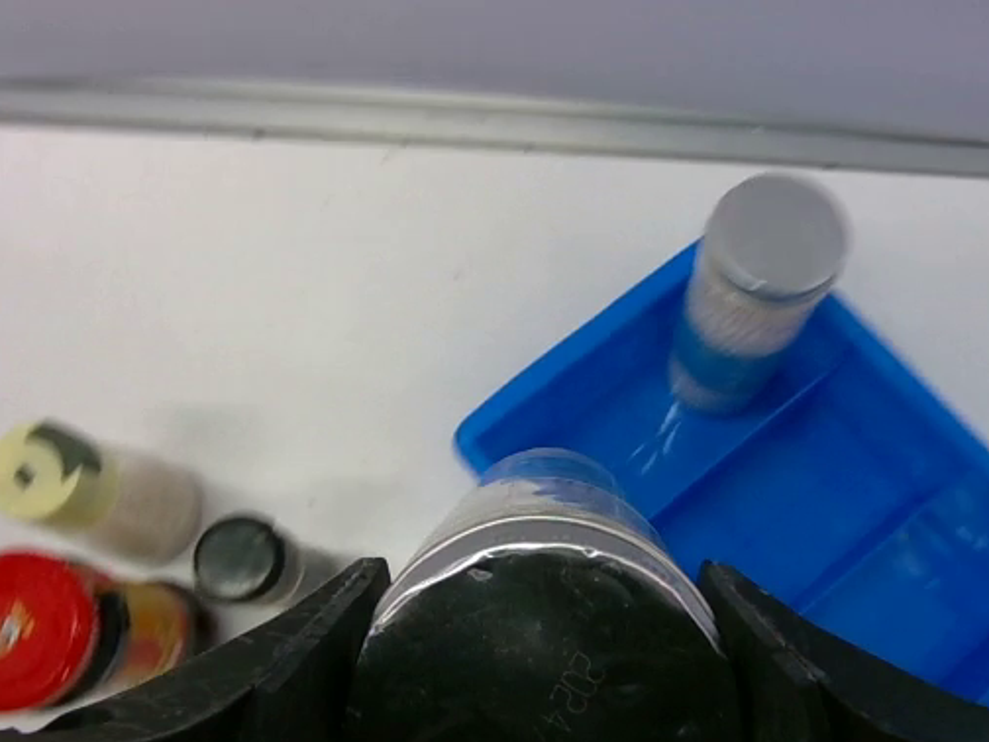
Width across the grey-capped jar near (754, 295), please.
(A) 8.8 centimetres
(B) 5.5 centimetres
-> (B)
Between the tray near (940, 570) and the held jar near (544, 737), which is nearer the lens?
(A) the held jar
(B) the tray
-> (A)
The grey-capped jar near (754, 295) — depth?
(A) 63.9 centimetres
(B) 31.7 centimetres
-> (B)
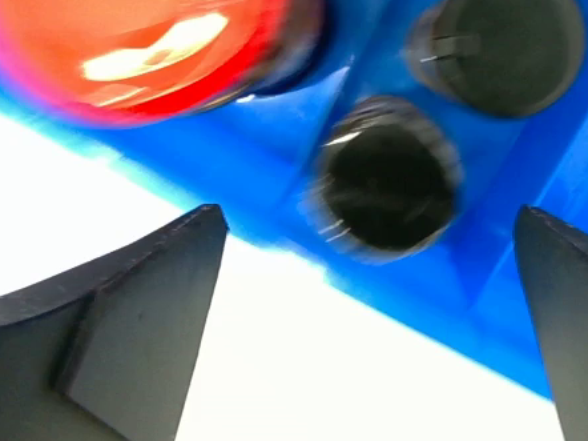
Width across the tiny dark-capped jar near (387, 177), please.
(A) 4.1 centimetres
(B) 6.0 centimetres
(C) 8.9 centimetres
(D) 13.1 centimetres
-> (A)
The tiny dark-capped jar near (387, 177) — depth?
(A) 29.8 centimetres
(B) 13.7 centimetres
(C) 6.3 centimetres
-> (B)
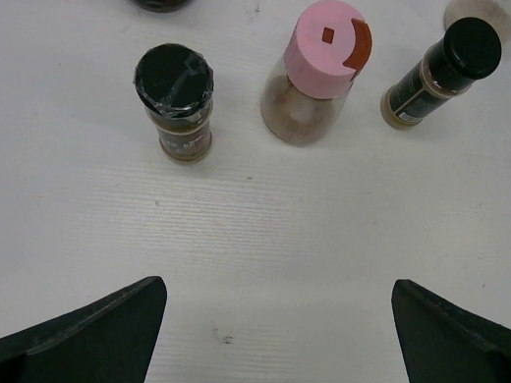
Width across the dark-capped jar near (176, 103), please.
(A) 7.3 centimetres
(B) 3.7 centimetres
-> (B)
The dark-capped jar near (176, 103) — depth?
(A) 12.2 centimetres
(B) 20.0 centimetres
-> (B)
